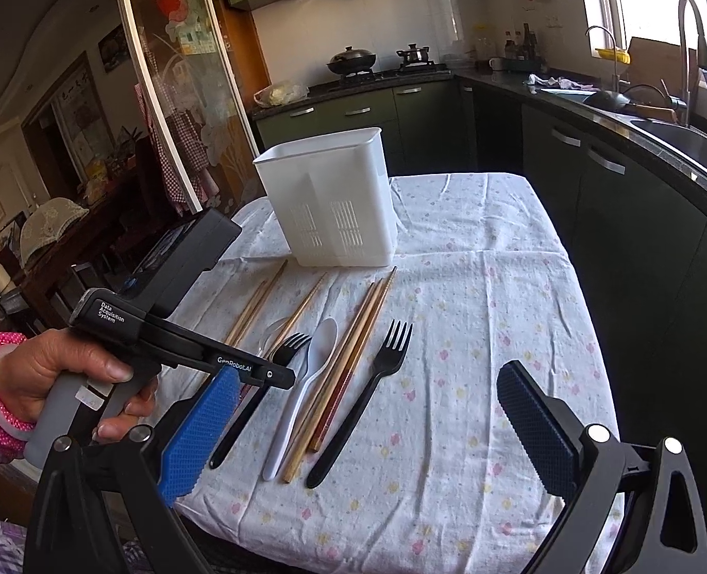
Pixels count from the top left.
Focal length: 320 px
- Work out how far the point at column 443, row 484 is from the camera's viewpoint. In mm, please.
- 188 millimeters, roughly.
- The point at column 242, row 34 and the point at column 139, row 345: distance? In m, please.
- Roughly 2.396 meters in a straight line.
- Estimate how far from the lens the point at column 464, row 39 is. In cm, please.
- Maybe 172.3 centimeters.
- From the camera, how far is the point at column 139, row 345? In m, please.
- The depth is 0.148 meters.
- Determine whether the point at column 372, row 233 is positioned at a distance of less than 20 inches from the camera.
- yes
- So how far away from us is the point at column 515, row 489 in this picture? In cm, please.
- I'd say 16.7 centimeters.
